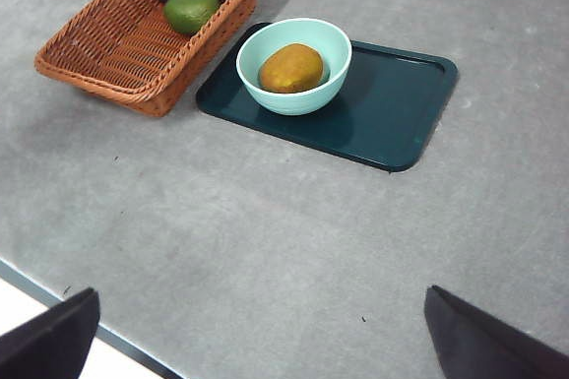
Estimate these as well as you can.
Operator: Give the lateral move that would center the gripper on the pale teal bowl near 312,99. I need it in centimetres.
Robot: 5.0 cm to the right
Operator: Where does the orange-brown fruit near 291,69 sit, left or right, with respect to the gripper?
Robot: right
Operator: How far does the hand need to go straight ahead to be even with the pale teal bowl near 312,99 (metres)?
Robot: 0.345 m
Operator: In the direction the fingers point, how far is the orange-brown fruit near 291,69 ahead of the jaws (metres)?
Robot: 0.375 m
